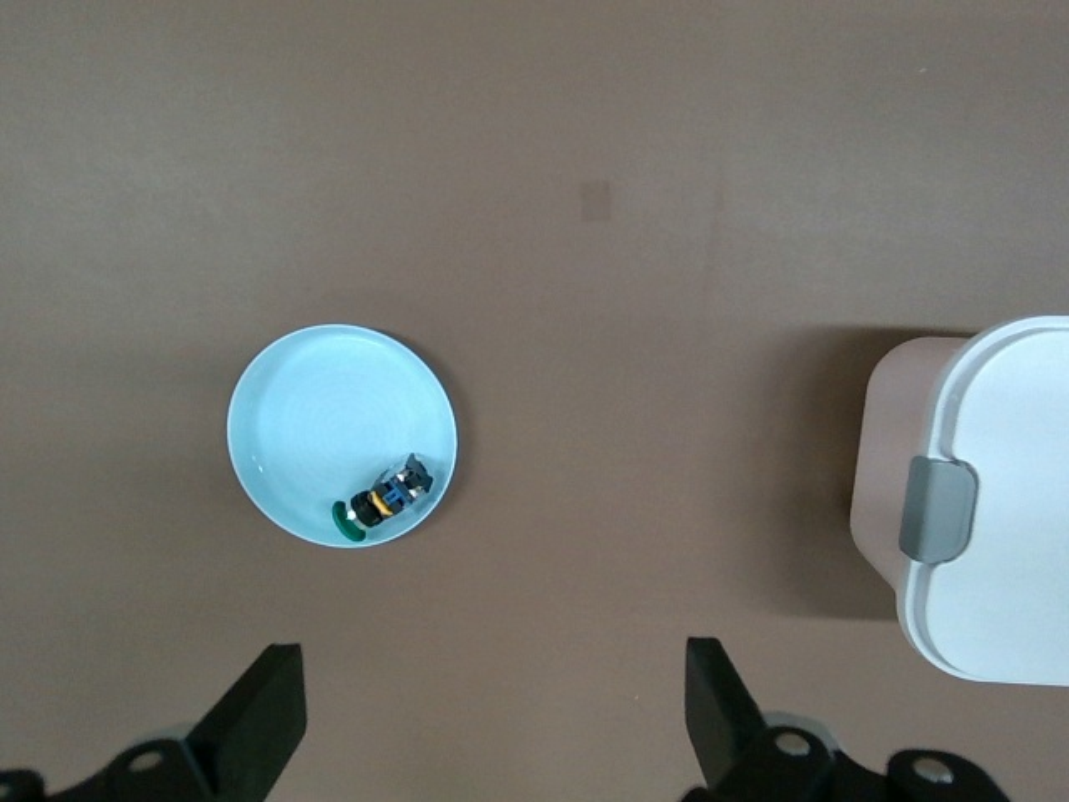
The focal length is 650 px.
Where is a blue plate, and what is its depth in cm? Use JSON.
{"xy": [309, 410], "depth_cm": 53.2}
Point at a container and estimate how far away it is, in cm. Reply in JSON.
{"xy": [1003, 503], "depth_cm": 38.8}
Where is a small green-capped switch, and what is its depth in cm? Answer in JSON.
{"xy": [386, 498], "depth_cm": 50.8}
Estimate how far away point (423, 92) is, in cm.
48.6
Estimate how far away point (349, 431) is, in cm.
53.6
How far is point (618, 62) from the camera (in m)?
0.48
